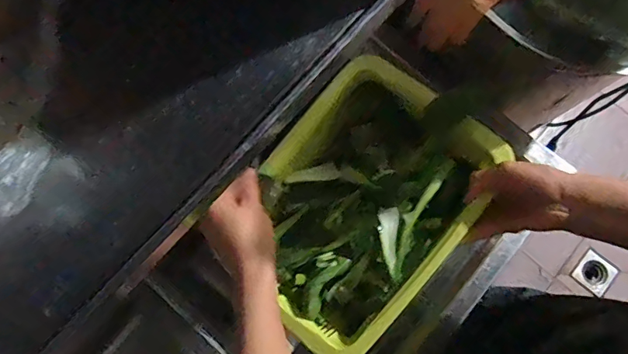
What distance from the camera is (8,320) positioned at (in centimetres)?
85.8

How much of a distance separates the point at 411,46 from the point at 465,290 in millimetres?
347

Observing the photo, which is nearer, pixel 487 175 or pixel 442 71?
pixel 487 175

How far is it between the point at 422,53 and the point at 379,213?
0.871 feet

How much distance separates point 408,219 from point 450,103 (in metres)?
0.226

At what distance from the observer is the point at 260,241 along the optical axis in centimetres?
45.2

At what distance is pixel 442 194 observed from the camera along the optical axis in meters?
0.523

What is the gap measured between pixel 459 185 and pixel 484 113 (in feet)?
0.587

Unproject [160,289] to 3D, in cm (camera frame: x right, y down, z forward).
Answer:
(-20.0, 14.6, 59.3)

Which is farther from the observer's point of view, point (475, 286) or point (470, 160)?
point (475, 286)

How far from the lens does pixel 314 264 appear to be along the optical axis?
53.3 centimetres

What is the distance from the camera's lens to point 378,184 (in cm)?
54.2

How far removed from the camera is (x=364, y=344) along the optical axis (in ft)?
1.596

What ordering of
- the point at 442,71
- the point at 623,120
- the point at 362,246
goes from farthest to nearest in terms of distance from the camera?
1. the point at 623,120
2. the point at 442,71
3. the point at 362,246

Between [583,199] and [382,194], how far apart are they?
0.685 ft

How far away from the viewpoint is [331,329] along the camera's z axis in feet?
1.706

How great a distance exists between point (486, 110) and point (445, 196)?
7.55 inches

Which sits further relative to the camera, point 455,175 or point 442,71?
point 442,71

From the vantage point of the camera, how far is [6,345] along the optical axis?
33.14 inches

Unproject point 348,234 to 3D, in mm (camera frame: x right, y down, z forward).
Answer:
(42, 69, 536)

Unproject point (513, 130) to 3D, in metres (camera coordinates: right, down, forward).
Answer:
(0.282, -0.065, 0.630)

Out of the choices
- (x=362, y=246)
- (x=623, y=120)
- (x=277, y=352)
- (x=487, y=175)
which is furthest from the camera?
(x=623, y=120)

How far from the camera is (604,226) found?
425 mm
